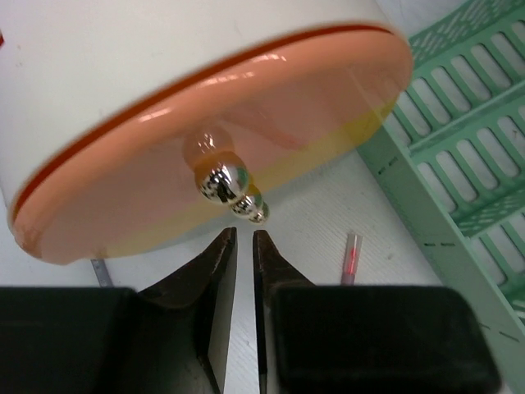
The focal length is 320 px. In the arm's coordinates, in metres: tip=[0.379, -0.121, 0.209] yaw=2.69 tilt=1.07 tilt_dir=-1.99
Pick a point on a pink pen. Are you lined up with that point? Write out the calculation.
Pink pen: at (354, 241)
Where the gripper would land if it went straight down: (263, 248)
Gap right in the picture ≈ 0.093 m
Gap up in the picture ≈ 0.007 m
Picture right, in the arm's axes = (cos(yaw), sin(yaw)) = (cos(2.69), sin(2.69)) = (-0.900, 0.436)
Picture up, in the arm's axes = (-sin(yaw), cos(yaw)) = (-0.436, -0.900)
Move = gap right * picture right + gap up * picture up = 0.093 * (-0.900, 0.436) + 0.007 * (-0.436, -0.900) = (-0.087, 0.034) m
Target = tip + move = (0.379, -0.121) + (-0.087, 0.034) = (0.292, -0.087) m
Distance to move = sqrt((-0.087)^2 + 0.034^2) = 0.093 m
Lined up (within 0.02 m)? 0.093 >= 0.02, so no
